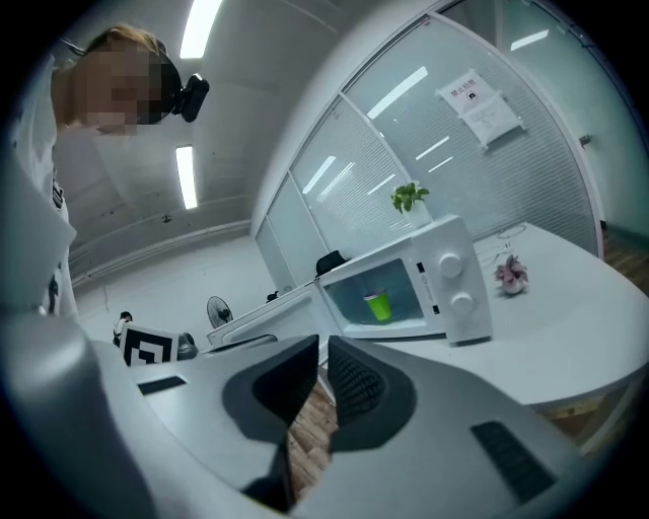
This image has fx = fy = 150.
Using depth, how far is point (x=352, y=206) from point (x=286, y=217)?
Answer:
1.13 metres.
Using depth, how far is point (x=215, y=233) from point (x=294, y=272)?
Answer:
2.03 metres.
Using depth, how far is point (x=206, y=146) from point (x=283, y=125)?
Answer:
1.46 metres.
